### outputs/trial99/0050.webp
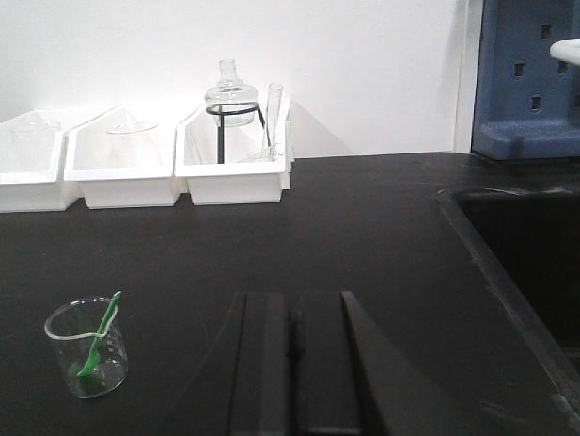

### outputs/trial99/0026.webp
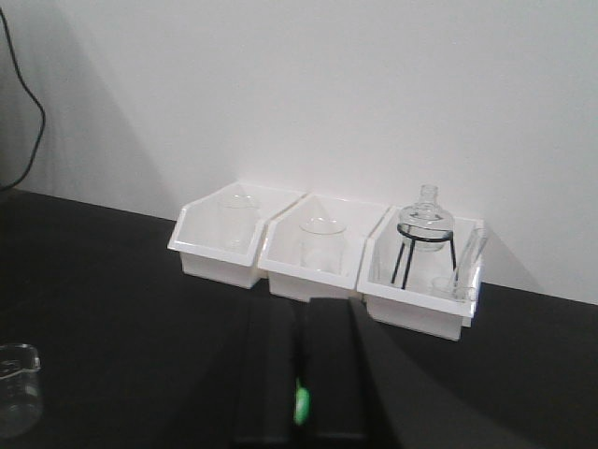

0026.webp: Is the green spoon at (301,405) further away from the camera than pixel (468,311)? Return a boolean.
False

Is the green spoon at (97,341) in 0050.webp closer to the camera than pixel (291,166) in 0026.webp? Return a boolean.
True

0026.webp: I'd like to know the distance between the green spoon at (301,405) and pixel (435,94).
About 74.0 cm.

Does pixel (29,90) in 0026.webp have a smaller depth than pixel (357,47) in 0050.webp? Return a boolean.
False

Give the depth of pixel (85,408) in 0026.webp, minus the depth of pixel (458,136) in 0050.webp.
-31.9 cm.

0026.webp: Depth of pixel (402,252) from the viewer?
About 67.0 cm.

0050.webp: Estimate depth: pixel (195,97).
About 81.9 cm.

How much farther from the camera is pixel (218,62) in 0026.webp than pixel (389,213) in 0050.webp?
26.7 cm.

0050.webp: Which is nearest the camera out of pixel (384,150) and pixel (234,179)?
Pixel (234,179).

